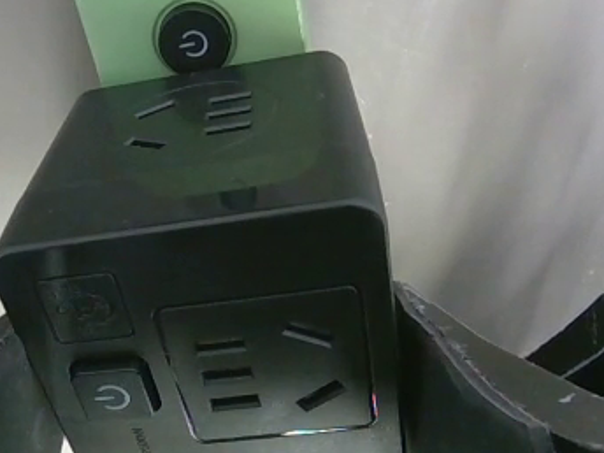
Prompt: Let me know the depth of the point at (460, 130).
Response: Looks like 22.7 cm.

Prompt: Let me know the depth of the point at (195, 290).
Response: Looks like 10.2 cm.

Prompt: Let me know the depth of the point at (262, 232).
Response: Looks like 9.7 cm.

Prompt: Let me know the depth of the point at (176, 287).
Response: Looks like 10.1 cm.

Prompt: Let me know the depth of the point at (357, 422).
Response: Looks like 12.0 cm.

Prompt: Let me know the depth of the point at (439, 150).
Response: Looks like 22.7 cm.

